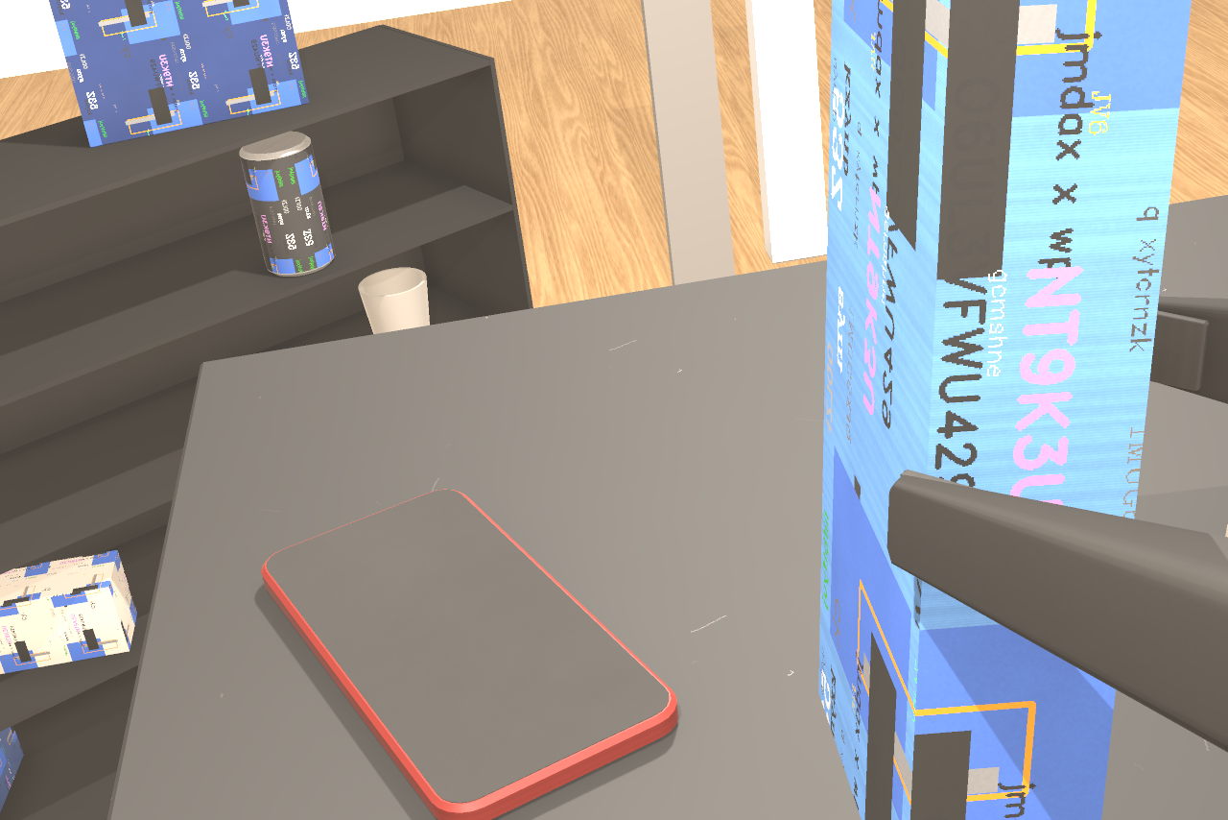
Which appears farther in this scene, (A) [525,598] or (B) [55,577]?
(B) [55,577]

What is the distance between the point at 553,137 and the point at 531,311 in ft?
9.718

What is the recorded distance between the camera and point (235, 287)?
154.8cm

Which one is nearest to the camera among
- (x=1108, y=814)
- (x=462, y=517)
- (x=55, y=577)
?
(x=1108, y=814)

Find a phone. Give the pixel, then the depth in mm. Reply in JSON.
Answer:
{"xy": [466, 656], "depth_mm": 490}

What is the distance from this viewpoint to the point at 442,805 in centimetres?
43.6

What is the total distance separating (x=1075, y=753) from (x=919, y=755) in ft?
0.092

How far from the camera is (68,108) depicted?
4265mm

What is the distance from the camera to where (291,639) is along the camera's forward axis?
52.3cm

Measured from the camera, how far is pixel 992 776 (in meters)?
0.291

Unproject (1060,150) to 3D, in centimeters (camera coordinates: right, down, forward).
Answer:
(6.6, -3.8, 24.3)

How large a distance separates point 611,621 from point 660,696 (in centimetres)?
5.2

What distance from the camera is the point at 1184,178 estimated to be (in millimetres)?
3020

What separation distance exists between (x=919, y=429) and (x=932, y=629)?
1.38 inches

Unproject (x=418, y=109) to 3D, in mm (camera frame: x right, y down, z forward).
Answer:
(-204, -313, 1732)

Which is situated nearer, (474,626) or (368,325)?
(474,626)

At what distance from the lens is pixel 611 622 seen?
0.511m

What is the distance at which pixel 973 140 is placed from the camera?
24.2 cm
